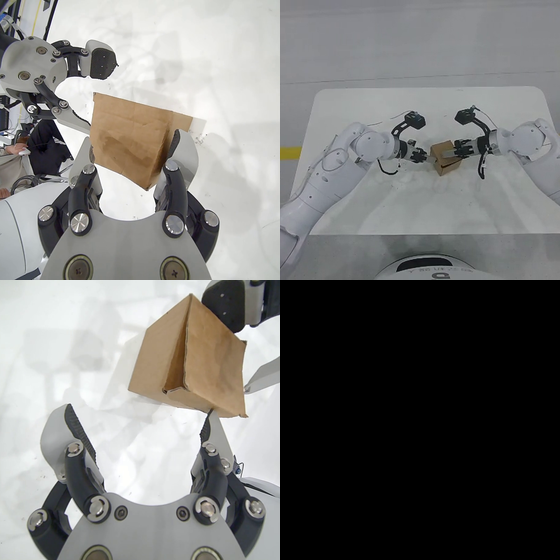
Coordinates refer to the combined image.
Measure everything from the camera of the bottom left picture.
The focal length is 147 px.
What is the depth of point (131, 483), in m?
0.200
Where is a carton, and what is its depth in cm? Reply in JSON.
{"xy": [200, 359], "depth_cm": 10.5}
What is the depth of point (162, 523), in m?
0.056
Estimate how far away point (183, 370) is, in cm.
10.3
